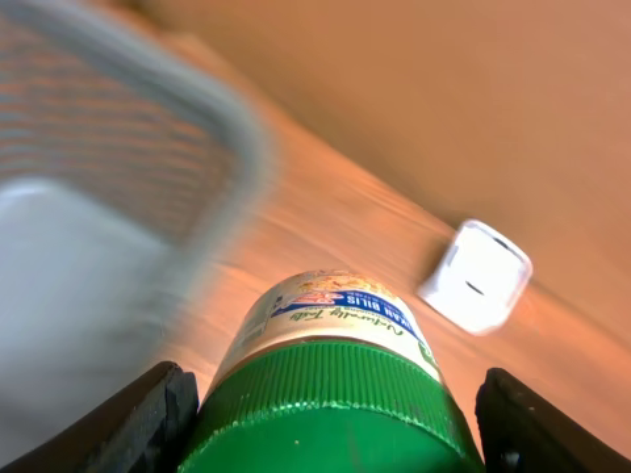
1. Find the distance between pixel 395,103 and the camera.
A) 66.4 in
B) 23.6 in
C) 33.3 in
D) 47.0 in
B)
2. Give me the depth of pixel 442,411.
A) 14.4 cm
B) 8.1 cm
B)
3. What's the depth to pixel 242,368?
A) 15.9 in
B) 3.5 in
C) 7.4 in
B)
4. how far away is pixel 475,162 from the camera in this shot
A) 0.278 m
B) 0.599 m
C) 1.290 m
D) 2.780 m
B)
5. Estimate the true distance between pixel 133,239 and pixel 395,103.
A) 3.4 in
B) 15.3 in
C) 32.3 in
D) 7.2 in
B)
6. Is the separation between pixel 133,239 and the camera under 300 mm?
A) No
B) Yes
A)
